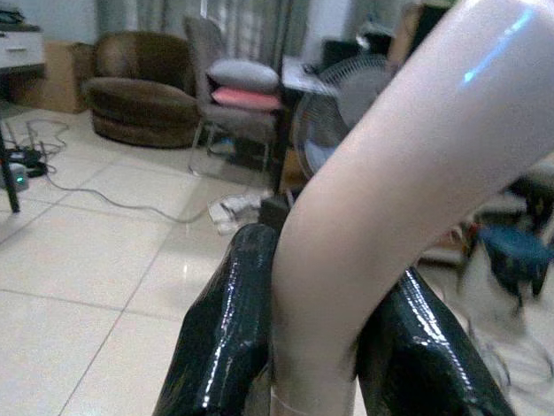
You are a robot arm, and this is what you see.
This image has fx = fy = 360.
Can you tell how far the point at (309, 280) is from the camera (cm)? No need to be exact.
It's about 6 cm away.
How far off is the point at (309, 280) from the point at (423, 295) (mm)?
Approximately 20 mm.
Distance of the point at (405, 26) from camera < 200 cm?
yes
